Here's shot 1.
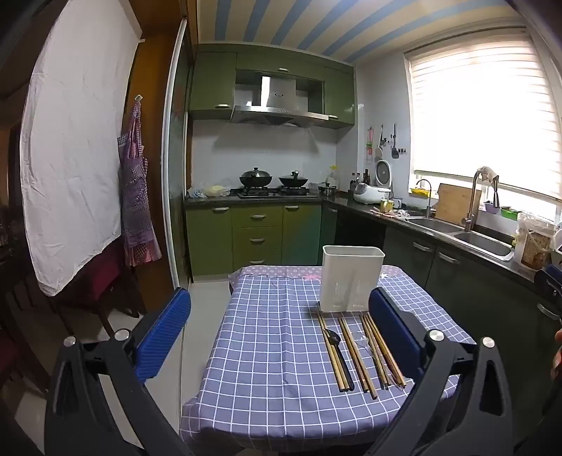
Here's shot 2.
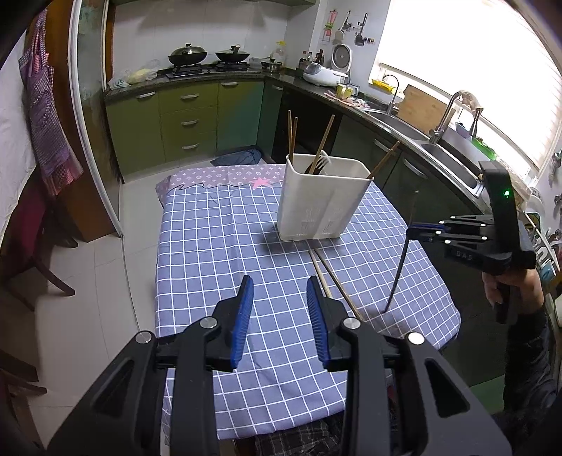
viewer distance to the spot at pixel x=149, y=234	120.6 centimeters
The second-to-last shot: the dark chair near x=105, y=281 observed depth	97.1 centimeters
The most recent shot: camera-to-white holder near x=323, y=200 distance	34.6 centimeters
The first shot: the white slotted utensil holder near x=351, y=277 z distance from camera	47.1 centimeters
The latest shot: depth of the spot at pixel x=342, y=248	42.8 centimeters
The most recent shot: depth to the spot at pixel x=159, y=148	145.9 centimeters
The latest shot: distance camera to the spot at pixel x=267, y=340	28.7 centimeters
